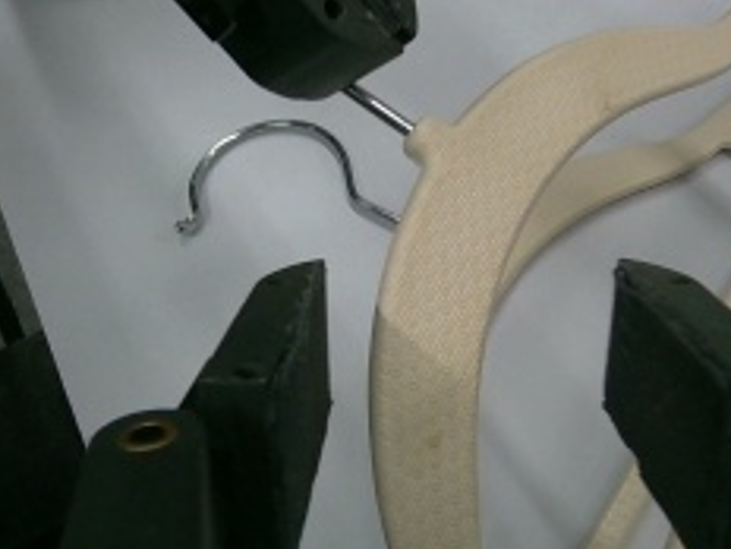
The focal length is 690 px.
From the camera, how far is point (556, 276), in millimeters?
172 millimeters
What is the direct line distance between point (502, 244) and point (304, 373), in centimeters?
4.1 centimeters
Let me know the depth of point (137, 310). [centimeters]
18.7 centimeters
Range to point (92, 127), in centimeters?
23.0 centimeters
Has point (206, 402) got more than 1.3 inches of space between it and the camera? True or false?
true
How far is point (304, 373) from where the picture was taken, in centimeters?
8.5 centimeters
